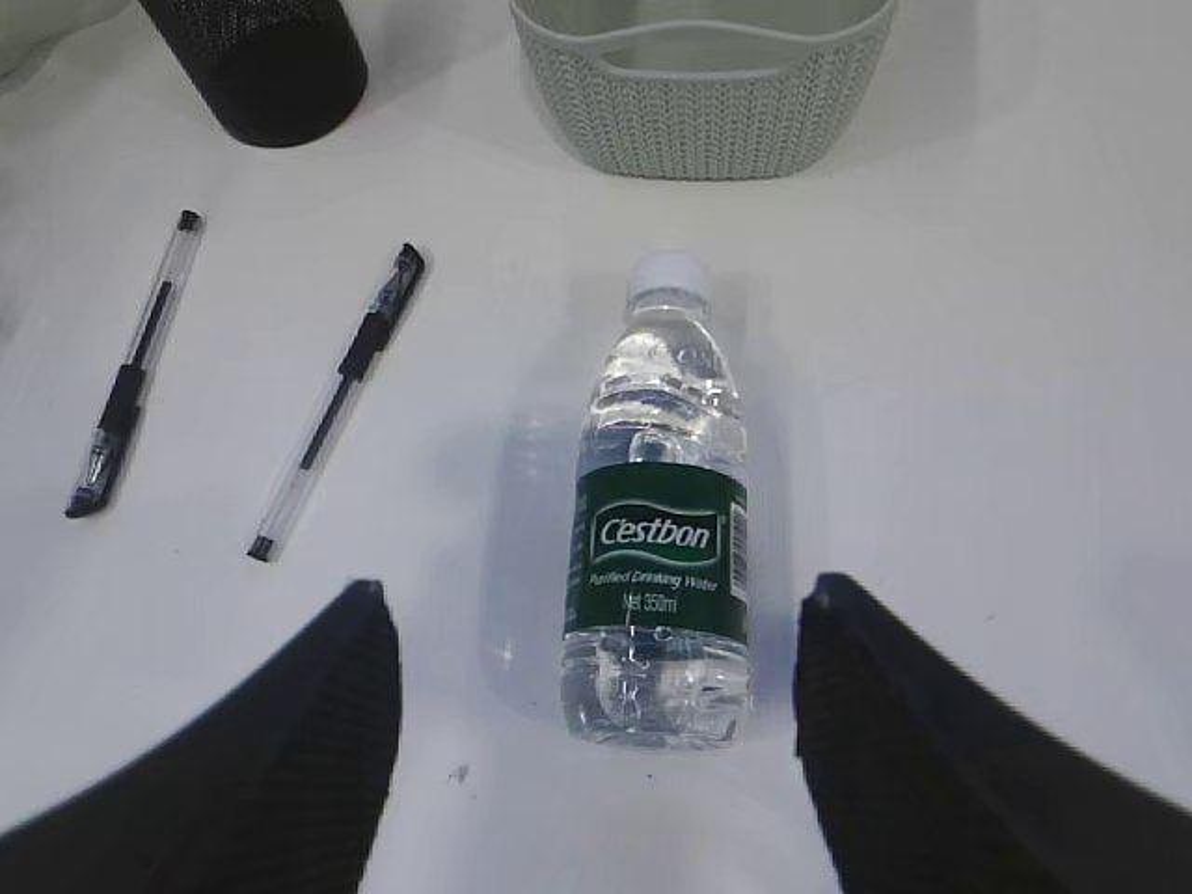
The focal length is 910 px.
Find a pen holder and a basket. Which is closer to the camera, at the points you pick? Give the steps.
Pen holder: at (280, 69), depth ~ 41.5 cm
Basket: at (660, 88), depth ~ 34.7 cm
Compare the depths: 34.7 < 41.5
Closer to the camera: basket
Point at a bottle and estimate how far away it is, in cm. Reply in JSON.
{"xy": [656, 647], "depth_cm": 27.4}
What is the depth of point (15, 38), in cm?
46.7
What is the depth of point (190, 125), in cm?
46.4
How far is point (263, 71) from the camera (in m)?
0.413
